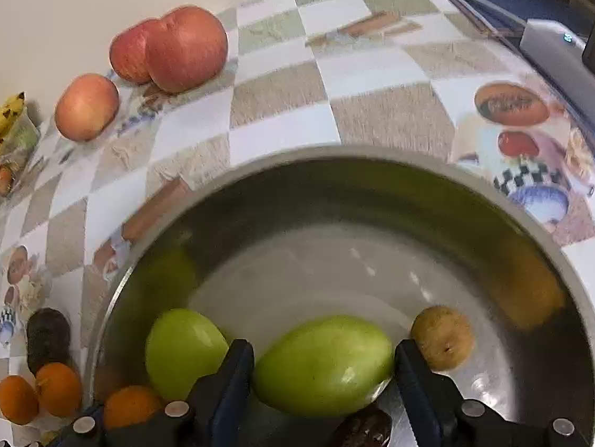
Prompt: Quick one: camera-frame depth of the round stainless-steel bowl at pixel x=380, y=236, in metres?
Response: It's about 0.15 m away.

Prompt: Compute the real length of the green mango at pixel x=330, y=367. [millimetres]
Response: My estimate is 50 mm.

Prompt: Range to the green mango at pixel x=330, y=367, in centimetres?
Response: Close to 10 cm.

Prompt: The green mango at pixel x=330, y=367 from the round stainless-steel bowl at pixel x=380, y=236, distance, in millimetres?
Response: That's roughly 73 mm.

